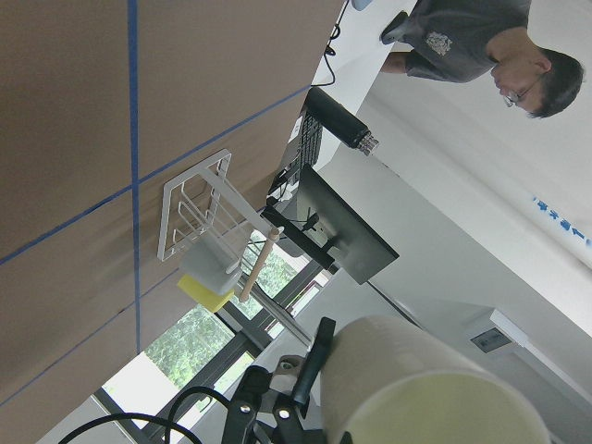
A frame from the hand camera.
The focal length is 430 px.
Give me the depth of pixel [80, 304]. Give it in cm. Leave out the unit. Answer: 70.1
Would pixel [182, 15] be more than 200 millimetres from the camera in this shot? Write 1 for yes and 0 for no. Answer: 1
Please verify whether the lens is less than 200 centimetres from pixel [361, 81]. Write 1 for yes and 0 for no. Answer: 1
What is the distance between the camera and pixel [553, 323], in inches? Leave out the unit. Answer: 89.4
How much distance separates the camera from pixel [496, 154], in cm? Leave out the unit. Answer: 269.2
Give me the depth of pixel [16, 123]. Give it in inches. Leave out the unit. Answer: 14.3
